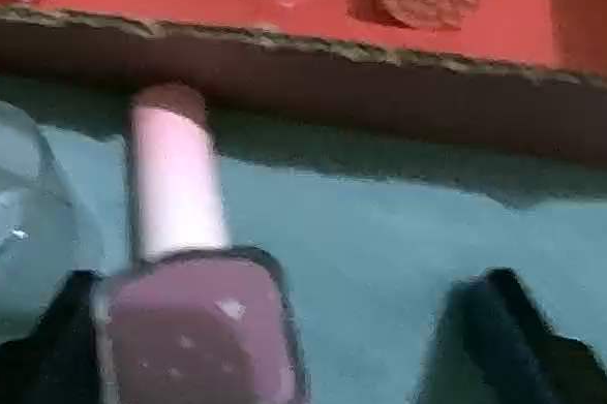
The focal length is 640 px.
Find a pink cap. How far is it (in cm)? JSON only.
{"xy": [175, 171], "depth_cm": 12.1}
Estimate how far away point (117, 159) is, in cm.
14.3
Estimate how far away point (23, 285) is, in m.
0.105
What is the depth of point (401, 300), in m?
0.120
